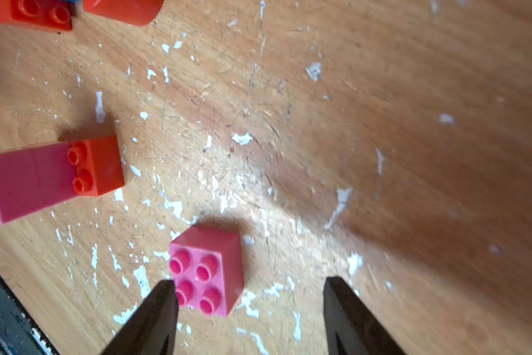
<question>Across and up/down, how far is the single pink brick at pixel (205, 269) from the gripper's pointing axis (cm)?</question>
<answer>Left: 2.3 centimetres, then down: 2.1 centimetres</answer>
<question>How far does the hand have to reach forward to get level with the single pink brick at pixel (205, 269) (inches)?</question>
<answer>1.0 inches</answer>
